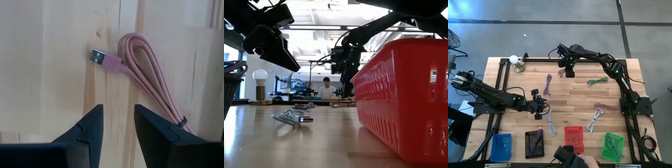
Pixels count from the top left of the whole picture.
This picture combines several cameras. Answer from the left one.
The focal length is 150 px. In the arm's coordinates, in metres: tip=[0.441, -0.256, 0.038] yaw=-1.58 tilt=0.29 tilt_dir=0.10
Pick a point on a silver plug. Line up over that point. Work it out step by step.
Silver plug: pixel (99, 57)
Spot straight below the gripper: (118, 101)
Error right in the image ≈ -0.017 m
Error up in the image ≈ 0.041 m
Image right, in the arm's axes = (cos(yaw), sin(yaw)) = (cos(-1.58), sin(-1.58)) = (-0.009, -1.000)
Image up, in the arm's axes = (-sin(yaw), cos(yaw)) = (1.000, -0.009)
Move = error right × image right + error up × image up = -0.017 × (-0.009, -1.000) + 0.041 × (1.000, -0.009) = (0.041, 0.017) m
Goal = tip + move = (0.441, -0.256) + (0.041, 0.017) = (0.482, -0.239) m
Length of the move = √(0.041² + 0.017²) = 0.044 m
Lined up already (within 0.02 m)? 0.044 ≥ 0.02, so no
